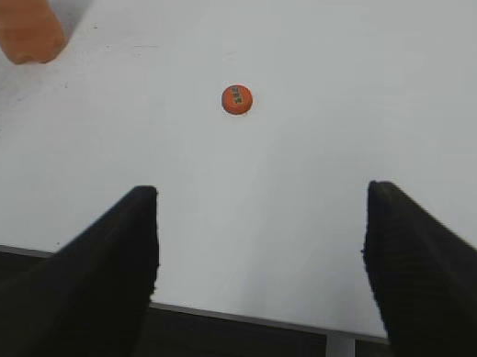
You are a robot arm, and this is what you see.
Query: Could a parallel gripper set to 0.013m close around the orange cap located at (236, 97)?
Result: Nope.
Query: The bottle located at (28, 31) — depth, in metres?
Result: About 0.426m from the camera.
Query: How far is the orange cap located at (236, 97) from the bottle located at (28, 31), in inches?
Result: That's roughly 8.0in.
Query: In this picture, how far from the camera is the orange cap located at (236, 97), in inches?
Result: Approximately 16.5in.
